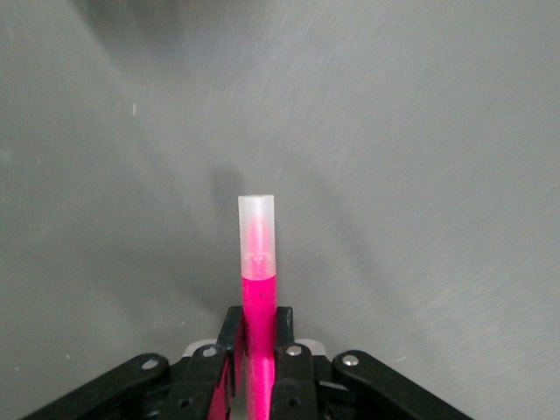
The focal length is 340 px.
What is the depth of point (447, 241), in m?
0.18
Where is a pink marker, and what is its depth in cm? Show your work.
Pixel: (255, 207)
Opposite edges: (243, 308), (275, 307)
Apparent size = sqrt((275 - 243)^2 + (308 - 307)^2) = 32 px
True size: about 1.4 cm
Distance = focal length * true size / apparent size = 340 * 1.4 / 32 = 14.9 cm
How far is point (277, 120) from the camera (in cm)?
17.2
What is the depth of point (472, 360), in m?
0.18
